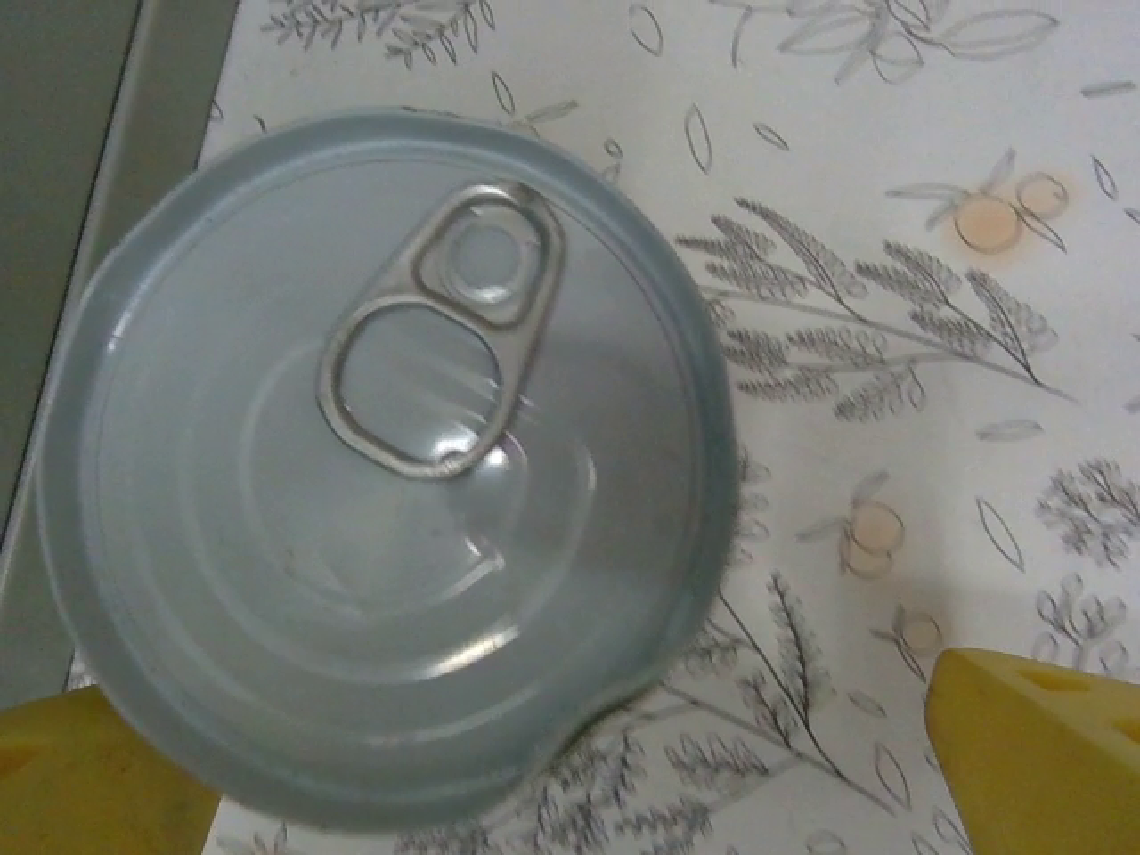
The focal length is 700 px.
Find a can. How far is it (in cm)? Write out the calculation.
Position in the image: (385, 480)
Edge pixels: (173, 190), (584, 724)
Span in the image = √((584 − 173)² + (724 − 190)²) = 674 px
Actual span ≈ 7.1 cm
Depth = focal length × actual span ÷ span in the image = 700 × 7.1 ÷ 674 = 7.4 cm
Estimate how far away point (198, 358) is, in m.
0.075
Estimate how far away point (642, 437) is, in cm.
7.2
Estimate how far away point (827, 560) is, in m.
0.126
